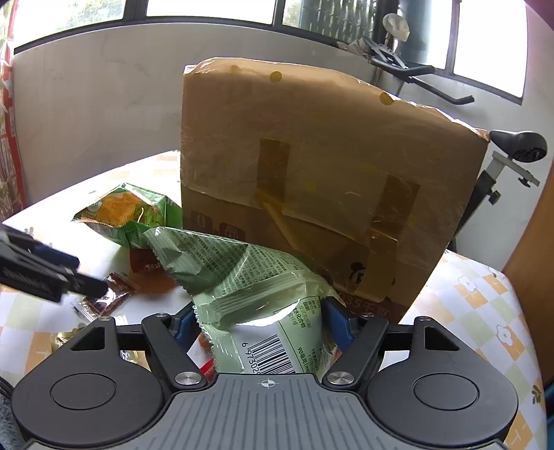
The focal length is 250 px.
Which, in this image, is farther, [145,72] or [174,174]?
[145,72]

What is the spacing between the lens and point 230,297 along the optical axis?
0.12m

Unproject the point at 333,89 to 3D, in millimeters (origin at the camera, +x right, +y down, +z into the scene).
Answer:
(53, -116, 170)

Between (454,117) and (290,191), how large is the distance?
4.190ft

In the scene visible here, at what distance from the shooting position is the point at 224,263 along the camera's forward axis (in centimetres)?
13.0

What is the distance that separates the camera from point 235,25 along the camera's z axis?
997 mm

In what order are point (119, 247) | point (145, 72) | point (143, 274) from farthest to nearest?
1. point (145, 72)
2. point (119, 247)
3. point (143, 274)

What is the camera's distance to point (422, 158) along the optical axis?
16.5cm

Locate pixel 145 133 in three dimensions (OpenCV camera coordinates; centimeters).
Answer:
(-56.6, -51.2, 106.2)

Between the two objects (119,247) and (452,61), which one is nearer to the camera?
(119,247)

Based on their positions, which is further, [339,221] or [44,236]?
[44,236]

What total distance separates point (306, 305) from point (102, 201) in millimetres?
277

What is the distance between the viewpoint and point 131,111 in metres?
0.97

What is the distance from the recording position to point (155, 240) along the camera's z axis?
0.430ft

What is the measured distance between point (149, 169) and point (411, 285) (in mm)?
571

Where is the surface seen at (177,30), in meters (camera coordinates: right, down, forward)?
(-0.391, -0.943, 0.823)

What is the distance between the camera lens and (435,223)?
18.6 centimetres

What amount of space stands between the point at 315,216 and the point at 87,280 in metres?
0.20

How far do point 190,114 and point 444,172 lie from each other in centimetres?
24.8

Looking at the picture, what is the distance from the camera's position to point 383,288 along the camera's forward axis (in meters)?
0.24

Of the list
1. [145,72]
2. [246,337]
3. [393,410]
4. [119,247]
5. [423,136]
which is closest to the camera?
[393,410]

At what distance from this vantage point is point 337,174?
0.21 metres

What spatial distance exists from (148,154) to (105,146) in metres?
0.23
